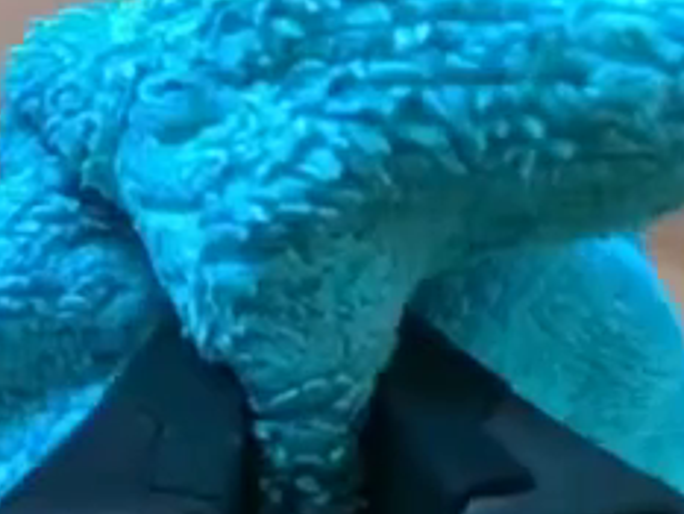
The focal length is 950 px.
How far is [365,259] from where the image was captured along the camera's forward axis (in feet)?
0.27

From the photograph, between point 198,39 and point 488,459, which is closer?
point 488,459

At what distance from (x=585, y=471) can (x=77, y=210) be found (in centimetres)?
5.7

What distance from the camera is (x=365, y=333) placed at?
0.08m

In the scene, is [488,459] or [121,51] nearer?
[488,459]

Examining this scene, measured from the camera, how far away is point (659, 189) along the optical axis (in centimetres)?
8.5

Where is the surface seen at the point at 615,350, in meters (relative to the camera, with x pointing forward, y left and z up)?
(0.112, -0.030, -0.010)

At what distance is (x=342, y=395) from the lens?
8.2cm

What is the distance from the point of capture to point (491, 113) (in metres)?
0.08

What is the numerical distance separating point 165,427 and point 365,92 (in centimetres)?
3.3

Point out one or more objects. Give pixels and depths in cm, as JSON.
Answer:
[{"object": "teal towel", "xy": [391, 124], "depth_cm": 8.1}]

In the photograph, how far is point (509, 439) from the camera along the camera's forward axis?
7.1 cm

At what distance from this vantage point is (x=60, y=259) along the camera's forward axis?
97mm

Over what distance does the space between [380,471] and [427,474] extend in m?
0.01

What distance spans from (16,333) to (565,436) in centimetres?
5.5

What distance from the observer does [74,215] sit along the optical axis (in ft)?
0.32

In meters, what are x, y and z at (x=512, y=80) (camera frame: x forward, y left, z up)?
(0.081, -0.014, 0.015)
